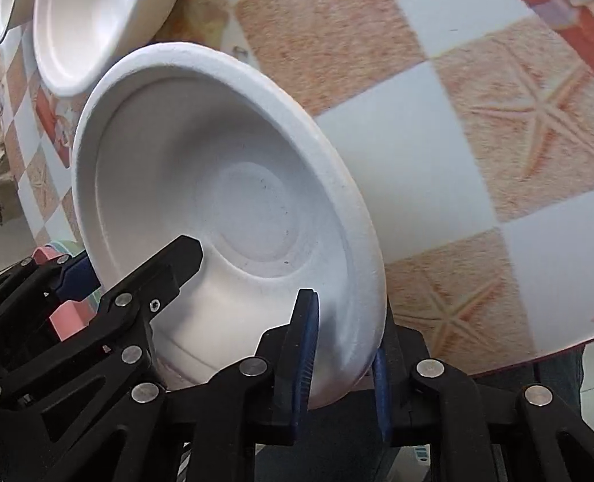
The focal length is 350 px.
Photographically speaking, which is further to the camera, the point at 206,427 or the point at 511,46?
the point at 511,46

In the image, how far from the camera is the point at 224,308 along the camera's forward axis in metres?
0.164

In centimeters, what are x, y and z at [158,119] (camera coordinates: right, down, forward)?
(-5.4, -4.5, 12.2)

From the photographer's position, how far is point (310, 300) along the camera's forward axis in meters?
0.115

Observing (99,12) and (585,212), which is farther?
(99,12)

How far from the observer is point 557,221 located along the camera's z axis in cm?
9.7

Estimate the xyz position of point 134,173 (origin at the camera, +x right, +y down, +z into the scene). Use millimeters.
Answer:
(-72, -28, 141)

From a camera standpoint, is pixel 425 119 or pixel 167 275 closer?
pixel 425 119

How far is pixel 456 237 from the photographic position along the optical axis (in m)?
0.119

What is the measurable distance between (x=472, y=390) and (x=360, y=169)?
0.285ft

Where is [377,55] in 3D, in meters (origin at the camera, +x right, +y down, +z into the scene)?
(0.027, -0.064, 0.108)

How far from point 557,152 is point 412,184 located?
0.174ft

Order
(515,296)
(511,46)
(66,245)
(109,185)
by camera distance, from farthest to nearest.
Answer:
(66,245) > (109,185) > (515,296) > (511,46)

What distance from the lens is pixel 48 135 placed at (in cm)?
24.8

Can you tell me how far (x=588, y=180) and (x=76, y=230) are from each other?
1.135ft

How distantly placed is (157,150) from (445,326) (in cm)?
14.0

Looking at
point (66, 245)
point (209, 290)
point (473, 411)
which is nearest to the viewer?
point (473, 411)

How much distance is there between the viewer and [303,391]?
0.080m

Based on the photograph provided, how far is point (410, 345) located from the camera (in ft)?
0.294

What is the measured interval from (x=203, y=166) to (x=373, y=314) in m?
0.092

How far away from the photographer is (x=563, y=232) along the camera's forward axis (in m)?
0.097

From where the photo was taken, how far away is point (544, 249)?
10.4cm

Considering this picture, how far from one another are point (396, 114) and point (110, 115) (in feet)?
0.350
